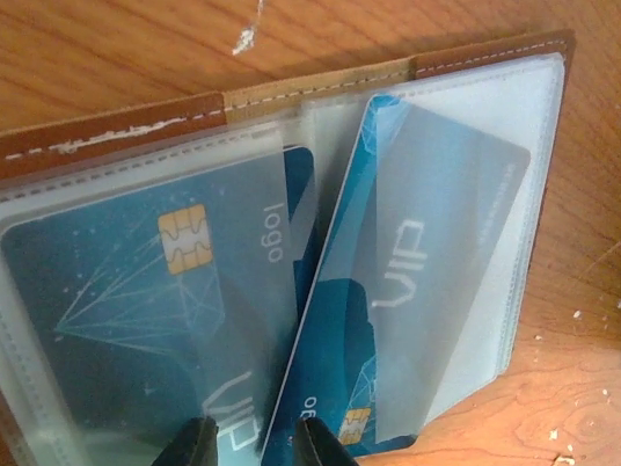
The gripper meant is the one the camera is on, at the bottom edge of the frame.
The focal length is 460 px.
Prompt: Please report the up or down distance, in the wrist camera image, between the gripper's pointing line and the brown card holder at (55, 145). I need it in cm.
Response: Looks like 6.2 cm up.

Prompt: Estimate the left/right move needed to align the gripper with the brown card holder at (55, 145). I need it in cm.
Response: It's 2.9 cm left.

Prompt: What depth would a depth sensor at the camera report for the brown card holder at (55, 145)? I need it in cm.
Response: 6.6 cm from the camera.

